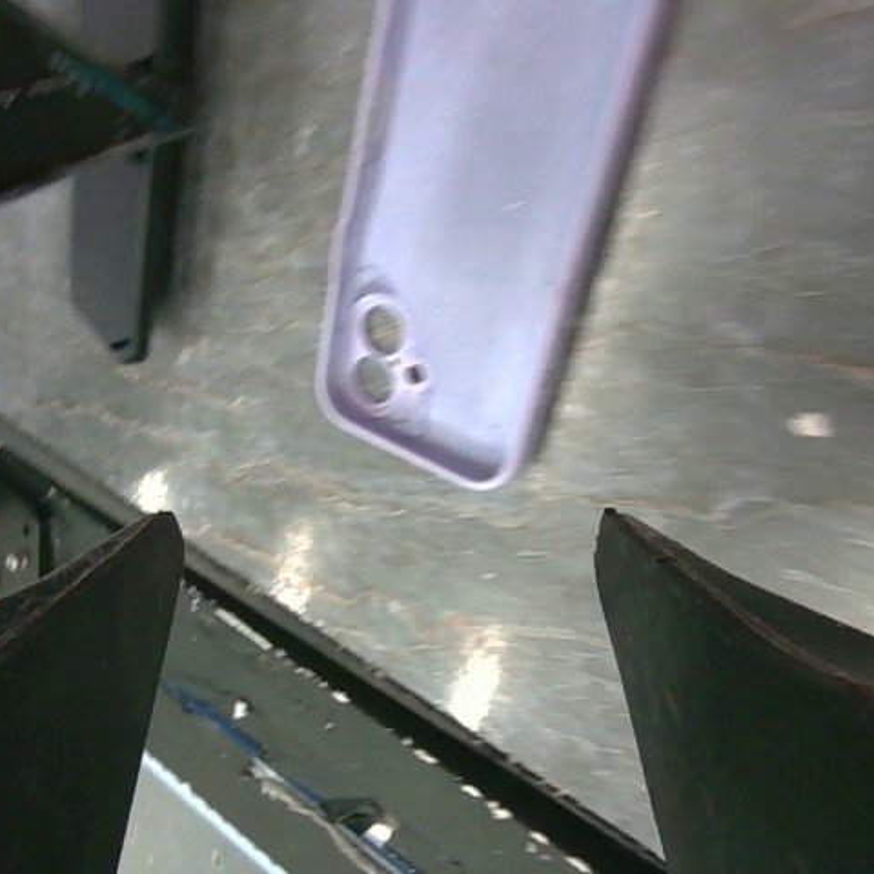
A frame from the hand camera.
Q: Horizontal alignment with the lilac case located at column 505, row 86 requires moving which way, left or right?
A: right
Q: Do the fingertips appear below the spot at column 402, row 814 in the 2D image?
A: No.
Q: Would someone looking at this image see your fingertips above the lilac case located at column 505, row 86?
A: No.
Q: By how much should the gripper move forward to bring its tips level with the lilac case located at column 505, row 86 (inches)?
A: I'd say 5.0 inches.
